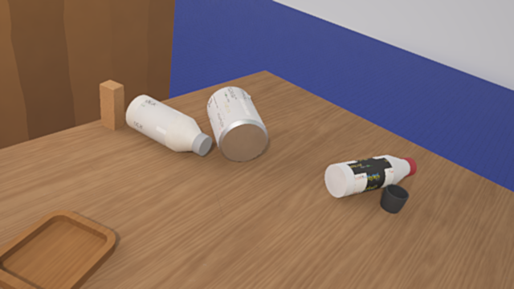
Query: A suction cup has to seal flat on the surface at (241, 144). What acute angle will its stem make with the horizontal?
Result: ~0 degrees
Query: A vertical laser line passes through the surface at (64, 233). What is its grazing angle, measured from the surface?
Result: ~90 degrees
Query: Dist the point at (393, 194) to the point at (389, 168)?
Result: ~0.04 m
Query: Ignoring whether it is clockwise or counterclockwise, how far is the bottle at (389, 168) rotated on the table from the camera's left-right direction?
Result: ~27 degrees
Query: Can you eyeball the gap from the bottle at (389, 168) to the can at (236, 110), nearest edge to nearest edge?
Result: ~0.09 m
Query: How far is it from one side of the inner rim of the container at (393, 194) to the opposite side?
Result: ~0.03 m
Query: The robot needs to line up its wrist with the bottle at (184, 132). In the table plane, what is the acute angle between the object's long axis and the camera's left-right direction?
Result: ~31 degrees
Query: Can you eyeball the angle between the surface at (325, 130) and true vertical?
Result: ~90 degrees
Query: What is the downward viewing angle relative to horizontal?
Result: ~33 degrees
